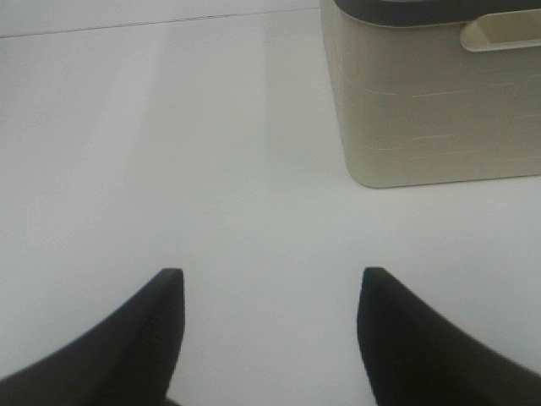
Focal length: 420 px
Operator: Taking 30 inches as the threshold, is the spot at pixel (46, 71) beyond it from the camera? Reply YES or NO.
Robot: NO.
Operator: Which is the more distant of the spot at pixel (490, 379) and the spot at pixel (311, 216)?
Robot: The spot at pixel (311, 216).
Operator: What's the camera-distance offset of the spot at pixel (320, 28) beyond the spot at pixel (398, 285), in inches?
Robot: 18.7 inches.
Operator: Range to the spot at pixel (510, 123), in inches?
Robot: 13.1 inches.
Operator: What depth would a depth sensor at the camera report for the spot at pixel (136, 265), in inches?
Robot: 14.3 inches.
Operator: What is the true 3D distance from the spot at pixel (136, 265) to the spot at pixel (490, 379), in inches?
Robot: 13.1 inches.
